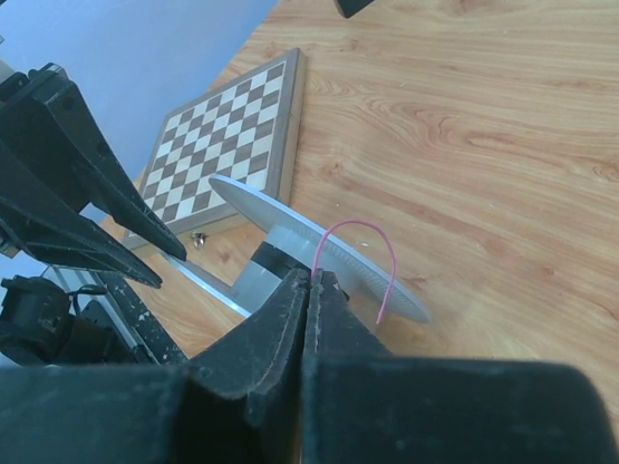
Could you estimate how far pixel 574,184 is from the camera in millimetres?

389 mm

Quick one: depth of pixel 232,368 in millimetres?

76 mm

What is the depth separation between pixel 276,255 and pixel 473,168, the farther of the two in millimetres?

121 mm

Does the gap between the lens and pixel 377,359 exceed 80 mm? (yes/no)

no

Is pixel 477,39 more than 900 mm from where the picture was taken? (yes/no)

no

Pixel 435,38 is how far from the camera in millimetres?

583 mm

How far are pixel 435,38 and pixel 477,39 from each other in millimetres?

60 mm

